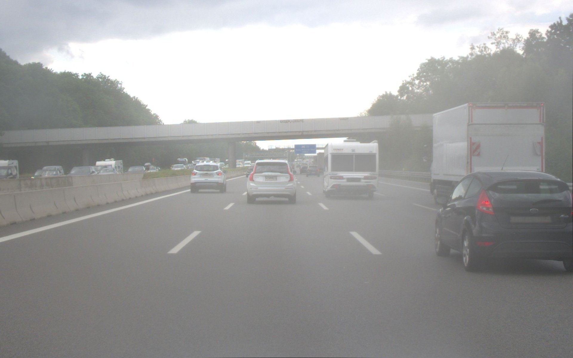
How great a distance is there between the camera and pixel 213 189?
54185mm

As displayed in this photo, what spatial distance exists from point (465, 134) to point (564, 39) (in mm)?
4188

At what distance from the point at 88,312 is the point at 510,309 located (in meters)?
5.30

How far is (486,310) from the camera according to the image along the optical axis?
36.7 ft

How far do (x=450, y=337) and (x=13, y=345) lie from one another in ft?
12.8

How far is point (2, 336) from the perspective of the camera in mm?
9329

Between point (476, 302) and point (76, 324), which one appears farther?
point (476, 302)

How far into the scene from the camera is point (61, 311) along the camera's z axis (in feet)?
35.9

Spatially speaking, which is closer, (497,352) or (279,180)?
(497,352)

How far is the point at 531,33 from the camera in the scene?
104 ft

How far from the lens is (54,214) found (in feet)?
95.3

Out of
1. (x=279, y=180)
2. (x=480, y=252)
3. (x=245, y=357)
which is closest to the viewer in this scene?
(x=245, y=357)

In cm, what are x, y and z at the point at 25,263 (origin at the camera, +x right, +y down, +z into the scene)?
(-414, 141, 1638)

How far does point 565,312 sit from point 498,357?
9.83ft

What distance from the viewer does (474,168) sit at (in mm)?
32026

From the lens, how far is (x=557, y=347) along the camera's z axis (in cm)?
893

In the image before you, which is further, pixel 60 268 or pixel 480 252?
pixel 60 268

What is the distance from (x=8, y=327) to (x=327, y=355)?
11.0ft

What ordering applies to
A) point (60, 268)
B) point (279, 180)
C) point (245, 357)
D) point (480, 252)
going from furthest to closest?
point (279, 180)
point (60, 268)
point (480, 252)
point (245, 357)

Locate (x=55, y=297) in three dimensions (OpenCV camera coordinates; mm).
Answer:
(-2711, 1444, 12117)

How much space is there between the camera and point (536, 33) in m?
31.4

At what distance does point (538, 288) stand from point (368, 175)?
31379 millimetres

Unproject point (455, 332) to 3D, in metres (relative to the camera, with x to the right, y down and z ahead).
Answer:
(1.63, 1.48, 9.72)
